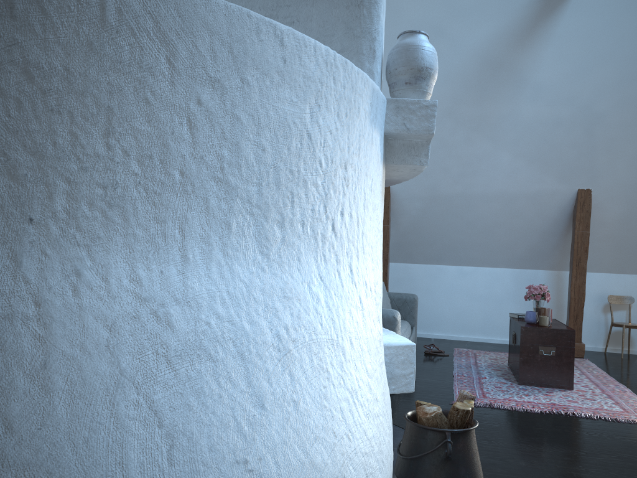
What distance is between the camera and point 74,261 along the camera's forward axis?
1081 mm

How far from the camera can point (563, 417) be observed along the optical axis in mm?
3665

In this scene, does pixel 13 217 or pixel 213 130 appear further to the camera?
pixel 213 130

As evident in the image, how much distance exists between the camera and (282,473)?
3.51ft

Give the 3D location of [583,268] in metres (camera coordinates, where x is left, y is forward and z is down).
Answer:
(-2.96, 6.17, 0.33)

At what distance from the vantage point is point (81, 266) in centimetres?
108

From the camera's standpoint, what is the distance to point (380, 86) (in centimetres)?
207

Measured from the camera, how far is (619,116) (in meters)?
5.50

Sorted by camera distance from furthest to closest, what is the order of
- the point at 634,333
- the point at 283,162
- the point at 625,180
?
1. the point at 634,333
2. the point at 625,180
3. the point at 283,162

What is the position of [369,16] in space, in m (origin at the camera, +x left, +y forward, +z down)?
(-0.19, 2.05, -0.83)

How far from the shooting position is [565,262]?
673 cm

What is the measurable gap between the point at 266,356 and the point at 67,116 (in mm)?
649

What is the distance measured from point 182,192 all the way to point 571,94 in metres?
5.25

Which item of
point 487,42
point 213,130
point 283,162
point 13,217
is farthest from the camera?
point 487,42

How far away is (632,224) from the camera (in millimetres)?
6222

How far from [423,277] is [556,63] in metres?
3.04

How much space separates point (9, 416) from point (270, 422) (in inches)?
18.7

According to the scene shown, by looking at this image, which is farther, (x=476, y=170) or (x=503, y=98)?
(x=476, y=170)

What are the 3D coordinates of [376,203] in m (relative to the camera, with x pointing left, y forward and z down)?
(-0.21, 1.95, -0.12)

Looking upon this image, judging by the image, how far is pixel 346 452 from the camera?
4.15ft

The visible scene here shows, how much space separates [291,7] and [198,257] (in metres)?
1.28

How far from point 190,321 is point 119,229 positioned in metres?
0.24

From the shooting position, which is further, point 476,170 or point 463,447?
point 476,170
